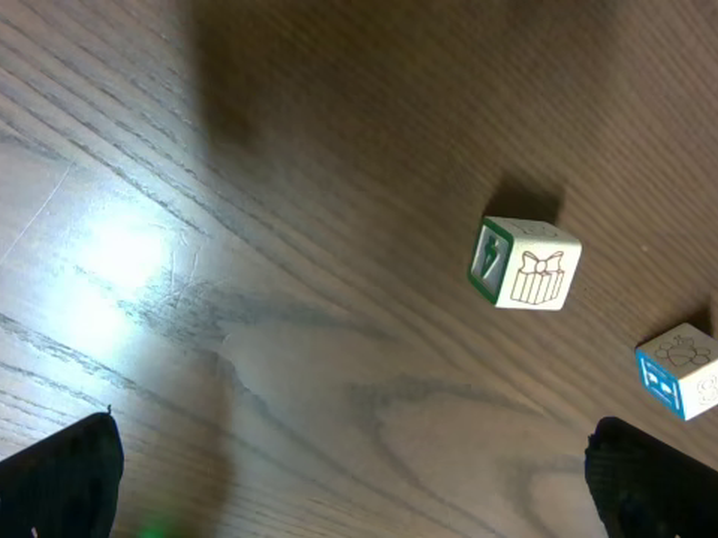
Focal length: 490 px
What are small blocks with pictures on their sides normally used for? Children's play and learning
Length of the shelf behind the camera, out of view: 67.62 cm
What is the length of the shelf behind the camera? 67.62 cm
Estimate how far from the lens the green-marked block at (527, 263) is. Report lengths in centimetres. ~18.6 centimetres.
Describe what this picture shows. Two small wooden toy blocks, one with a green-bordered face and one with a blue face, sit on a dark wood-grain surface, with the black tips of a gripper at the lower edges.
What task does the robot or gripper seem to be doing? Probably picking up small blocks
